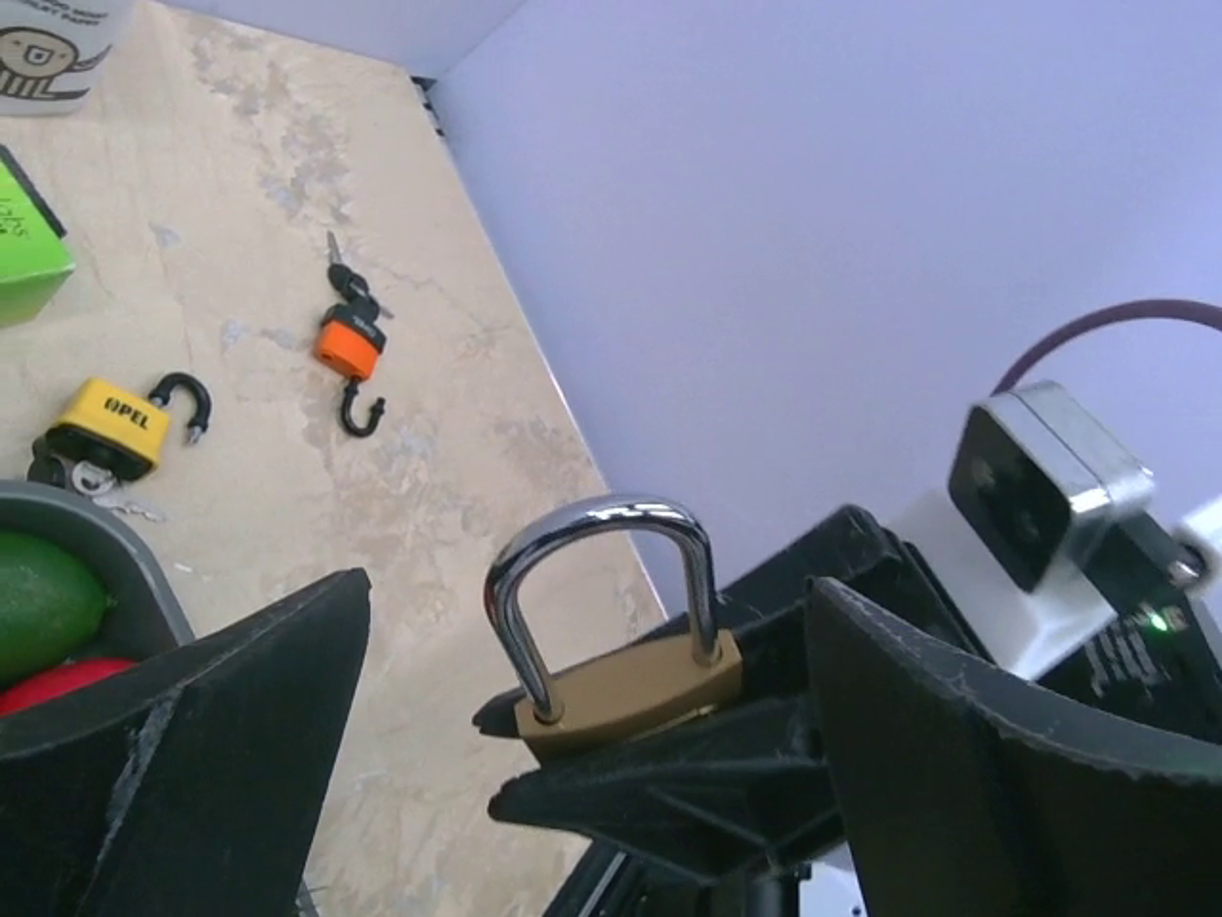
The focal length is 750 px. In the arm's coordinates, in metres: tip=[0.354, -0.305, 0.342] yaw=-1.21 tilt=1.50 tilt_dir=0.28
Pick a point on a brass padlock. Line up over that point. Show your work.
Brass padlock: at (638, 688)
Going straight down, the gripper lands at: (7, 806)
Error right in the image ~ 0.044 m
Error up in the image ~ -0.004 m
Image right, in the arm's axes = (cos(yaw), sin(yaw)) = (cos(-1.21), sin(-1.21)) = (0.353, -0.936)
Image up, in the arm's axes = (-sin(yaw), cos(yaw)) = (0.936, 0.353)
Move = error right * image right + error up * image up = 0.044 * (0.353, -0.936) + (-0.004) * (0.936, 0.353) = (0.012, -0.043) m
New position = tip + move = (0.354, -0.305) + (0.012, -0.043) = (0.366, -0.348) m
Length of the move = sqrt(0.012**2 + (-0.043)**2) = 0.045 m
Already lined up (within 0.02 m)? 0.045 >= 0.02, so no
